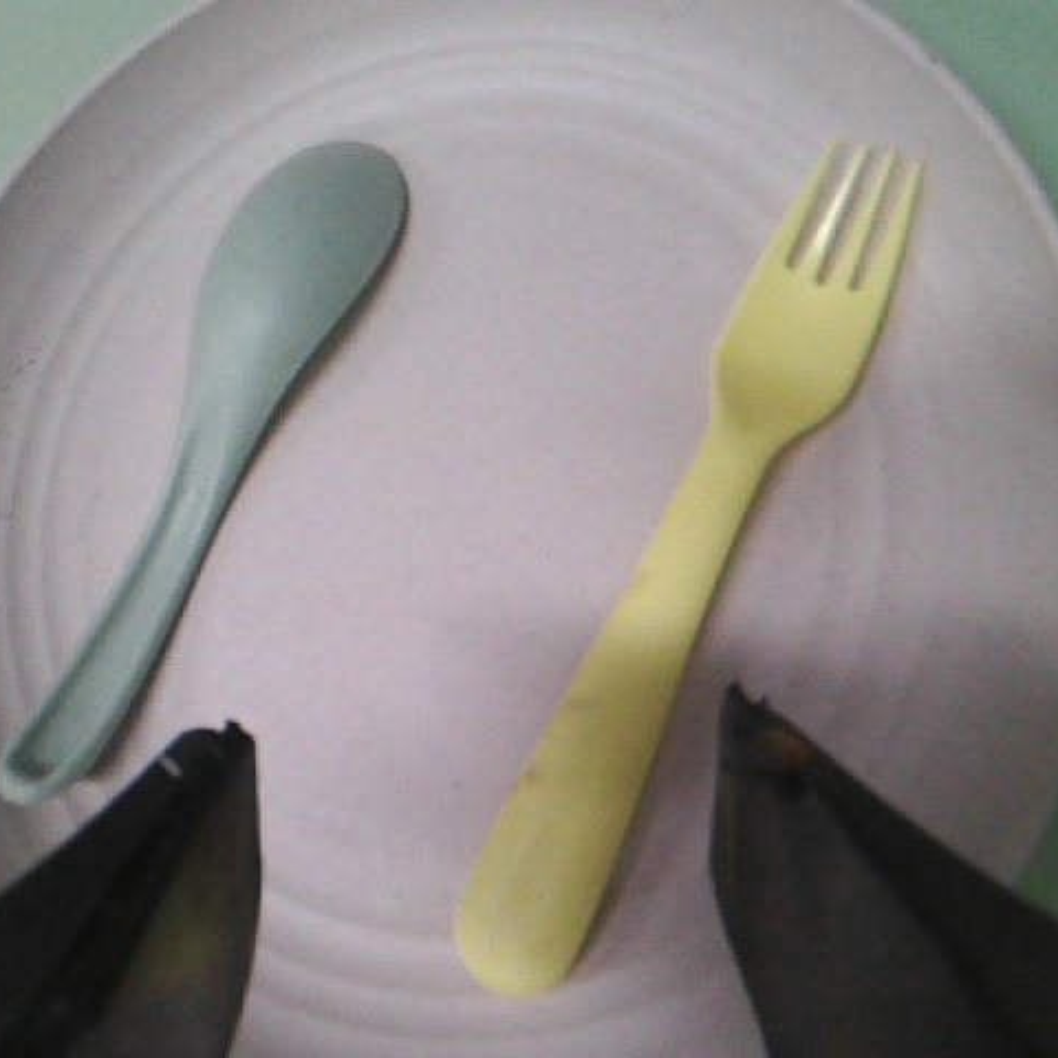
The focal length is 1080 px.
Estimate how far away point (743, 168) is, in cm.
21.5
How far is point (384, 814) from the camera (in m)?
0.21
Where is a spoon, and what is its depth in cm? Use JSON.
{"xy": [212, 452], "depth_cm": 22.3}
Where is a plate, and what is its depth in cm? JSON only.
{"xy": [466, 508], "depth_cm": 21.5}
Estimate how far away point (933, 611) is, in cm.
18.5
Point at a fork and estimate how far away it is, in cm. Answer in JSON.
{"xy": [697, 549], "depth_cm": 19.3}
